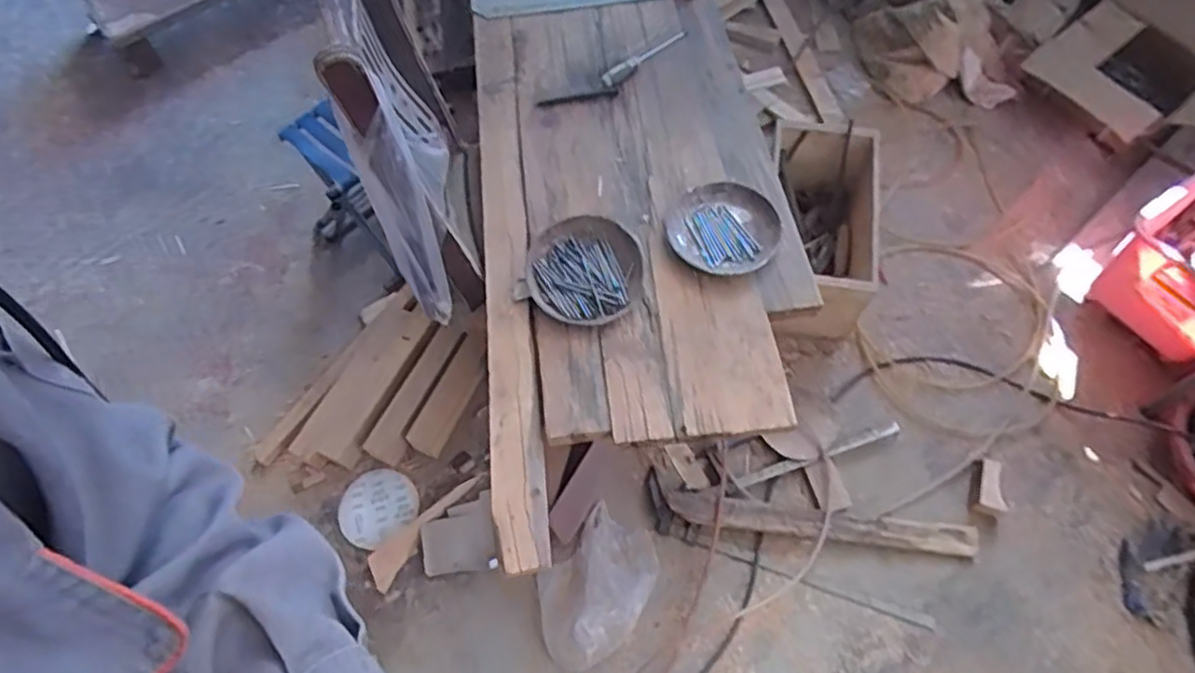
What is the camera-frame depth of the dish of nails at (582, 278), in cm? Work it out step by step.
Edges: (526, 271), (643, 271)
True span parallel to the image plane ≈ 19.9 cm
Apparent span = 643 − 526 = 117 px
Focal length ≈ 710 px
Distance = focal length × true span ÷ apparent span = 710 × 19.9 ÷ 117 = 120.8 cm
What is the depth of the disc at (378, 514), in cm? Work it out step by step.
Edges: (340, 532), (410, 478)
True span parallel to the image plane ≈ 18.5 cm
Apparent span = √((410 − 340)² + (532 − 478)²) = 88 px
Distance = focal length × true span ÷ apparent span = 710 × 18.5 ÷ 88 = 149.3 cm
